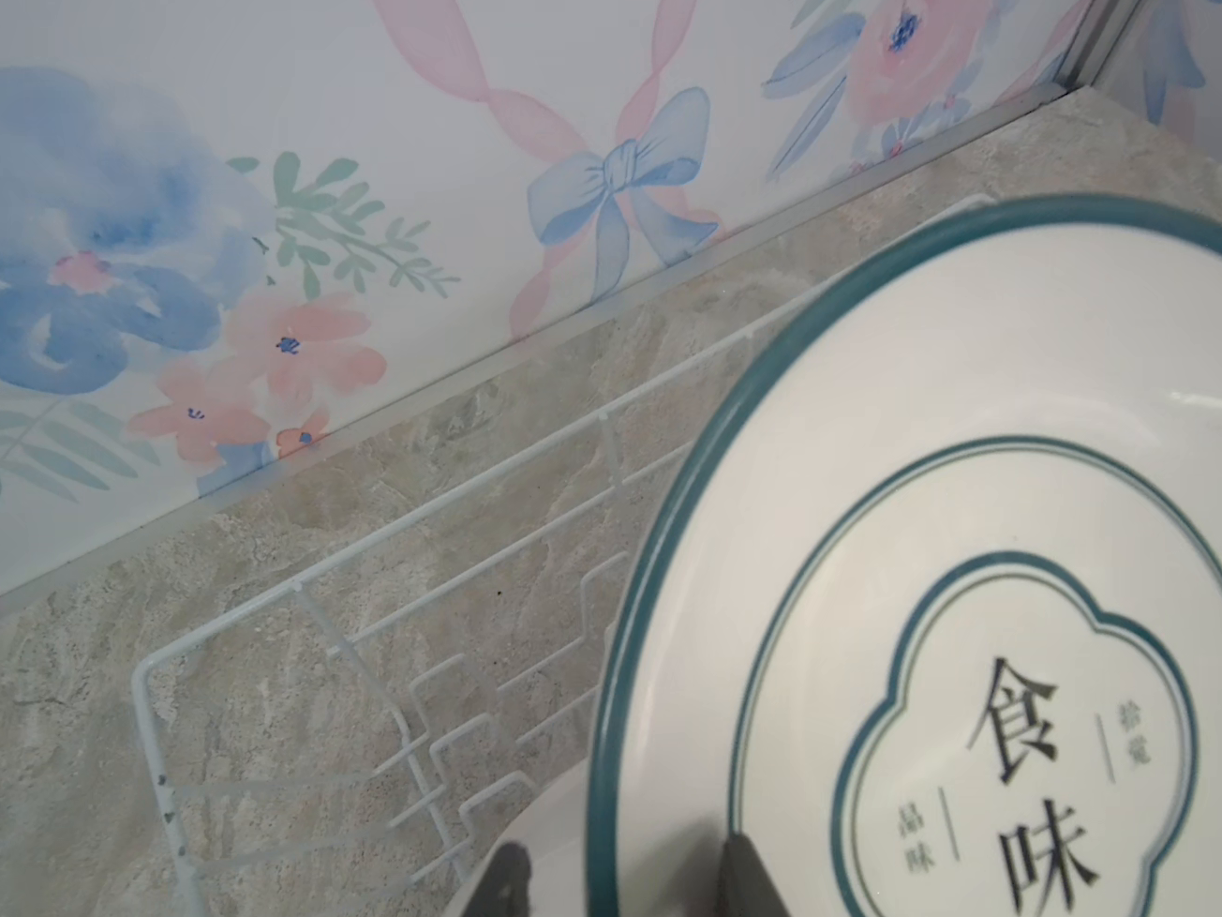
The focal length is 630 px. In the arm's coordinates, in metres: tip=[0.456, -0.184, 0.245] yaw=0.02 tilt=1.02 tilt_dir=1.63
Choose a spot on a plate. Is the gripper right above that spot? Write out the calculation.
Plate: pixel (1115, 825)
Where the gripper would land: (604, 879)
Gap right in the image ≈ 0.094 m
Gap up in the image ≈ 0.009 m
Image right, in the arm's axes = (cos(yaw), sin(yaw)) = (cos(0.02), sin(0.02)) = (1.000, 0.020)
Image up, in the arm's axes = (-sin(yaw), cos(yaw)) = (-0.020, 1.000)
Move = gap right × image right + gap up × image up = 0.094 × (1.000, 0.020) + 0.009 × (-0.020, 1.000) = (0.094, 0.011) m
Goal = tip + move = (0.456, -0.184) + (0.094, 0.011) = (0.550, -0.173) m
Distance to move = √(0.094² + 0.011²) = 0.095 m
Lined up (within 0.02 m)? 0.095 ≥ 0.02, so no
